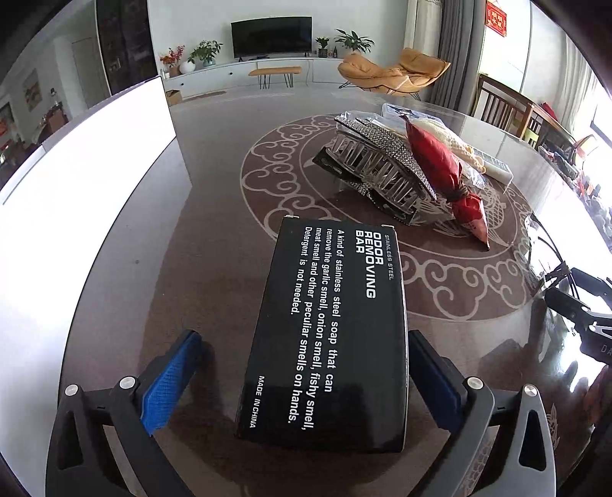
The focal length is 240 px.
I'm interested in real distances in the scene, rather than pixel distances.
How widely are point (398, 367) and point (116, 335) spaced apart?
6.07 inches

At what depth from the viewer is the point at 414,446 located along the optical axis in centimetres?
7.8

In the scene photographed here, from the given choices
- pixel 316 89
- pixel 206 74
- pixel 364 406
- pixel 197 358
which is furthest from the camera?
pixel 206 74

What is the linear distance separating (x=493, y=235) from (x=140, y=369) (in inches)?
11.02

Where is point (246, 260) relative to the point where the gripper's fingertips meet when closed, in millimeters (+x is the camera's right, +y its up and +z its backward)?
(-33, 36, -10)

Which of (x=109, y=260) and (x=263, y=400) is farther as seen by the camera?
(x=109, y=260)

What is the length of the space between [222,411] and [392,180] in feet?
0.567

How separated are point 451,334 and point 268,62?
278.2cm

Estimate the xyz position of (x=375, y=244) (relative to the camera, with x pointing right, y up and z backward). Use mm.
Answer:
(35, 9, -107)

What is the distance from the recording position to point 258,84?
2015mm

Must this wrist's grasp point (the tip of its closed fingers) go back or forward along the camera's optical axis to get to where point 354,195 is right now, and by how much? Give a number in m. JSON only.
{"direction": "forward", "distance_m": 0.047}

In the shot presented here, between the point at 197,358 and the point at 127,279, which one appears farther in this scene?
the point at 127,279

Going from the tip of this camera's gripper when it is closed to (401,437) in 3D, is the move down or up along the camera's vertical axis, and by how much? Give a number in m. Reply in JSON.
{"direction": "down", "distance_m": 0.025}

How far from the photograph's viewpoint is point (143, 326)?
11.4cm

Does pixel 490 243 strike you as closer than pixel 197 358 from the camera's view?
No

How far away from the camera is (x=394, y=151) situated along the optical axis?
136 millimetres

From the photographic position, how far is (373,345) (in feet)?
0.263

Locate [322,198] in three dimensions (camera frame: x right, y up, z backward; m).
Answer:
(0.016, 0.049, -0.174)

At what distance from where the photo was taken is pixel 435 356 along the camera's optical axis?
0.081 meters

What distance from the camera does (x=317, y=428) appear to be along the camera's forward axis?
0.063 metres

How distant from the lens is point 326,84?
2.070m

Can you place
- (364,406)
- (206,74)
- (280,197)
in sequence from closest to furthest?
1. (364,406)
2. (280,197)
3. (206,74)

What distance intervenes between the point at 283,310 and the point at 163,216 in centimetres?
14.3

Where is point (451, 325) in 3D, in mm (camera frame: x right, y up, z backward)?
(88, -37, -114)

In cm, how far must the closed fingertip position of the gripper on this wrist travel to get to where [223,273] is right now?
5.4

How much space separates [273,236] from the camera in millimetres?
152

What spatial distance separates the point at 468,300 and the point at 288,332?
4.68 inches
